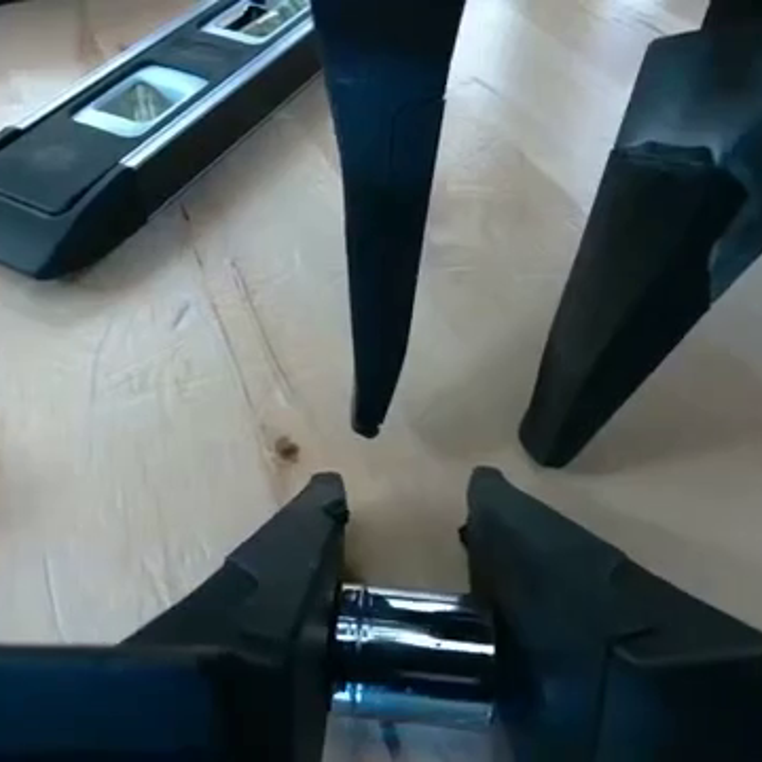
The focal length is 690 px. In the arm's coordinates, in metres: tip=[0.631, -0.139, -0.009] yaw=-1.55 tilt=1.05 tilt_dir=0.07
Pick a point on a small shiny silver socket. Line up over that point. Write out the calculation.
Small shiny silver socket: at (407, 631)
Going straight down, the gripper lands at: (412, 515)
Error right in the picture ≈ -0.003 m
Error up in the picture ≈ -0.025 m
Picture right, in the arm's axes = (cos(yaw), sin(yaw)) = (cos(-1.55), sin(-1.55)) = (0.021, -1.000)
Picture up, in the arm's axes = (-sin(yaw), cos(yaw)) = (1.000, 0.021)
Move = error right × picture right + error up × picture up = -0.003 × (0.021, -1.000) + (-0.025) × (1.000, 0.021) = (-0.025, 0.002) m
Target = tip + move = (0.631, -0.139) + (-0.025, 0.002) = (0.606, -0.137) m
Length of the move = √((-0.025)² + 0.002²) = 0.025 m
Lined up to begin with (within 0.02 m)? 0.025 ≥ 0.02, so no
